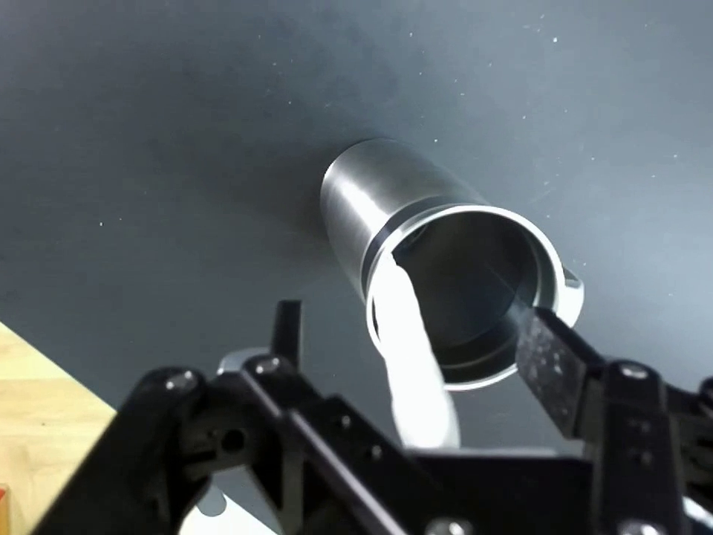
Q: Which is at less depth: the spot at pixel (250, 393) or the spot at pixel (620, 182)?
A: the spot at pixel (250, 393)
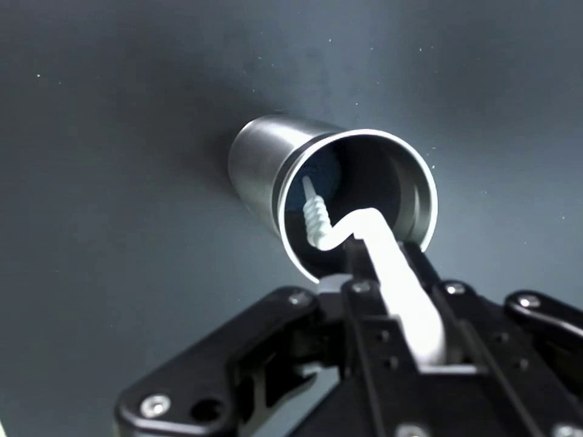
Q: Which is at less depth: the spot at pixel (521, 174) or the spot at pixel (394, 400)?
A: the spot at pixel (394, 400)
